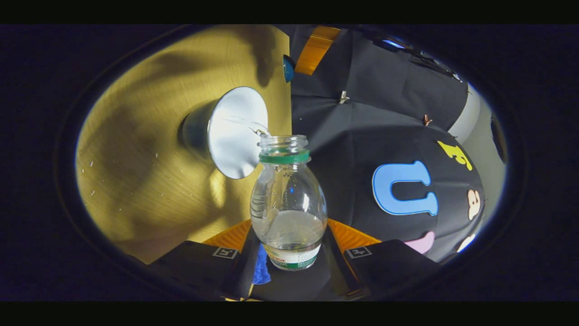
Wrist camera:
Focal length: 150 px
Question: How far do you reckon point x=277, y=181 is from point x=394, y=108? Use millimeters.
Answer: 636 mm

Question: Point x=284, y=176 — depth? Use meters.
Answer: 0.087 m

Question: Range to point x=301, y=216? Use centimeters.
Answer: 8.9 cm

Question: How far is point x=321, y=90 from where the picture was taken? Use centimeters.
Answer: 59.1 cm

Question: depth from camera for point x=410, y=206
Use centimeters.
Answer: 39.7 cm

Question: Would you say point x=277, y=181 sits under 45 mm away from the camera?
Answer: no

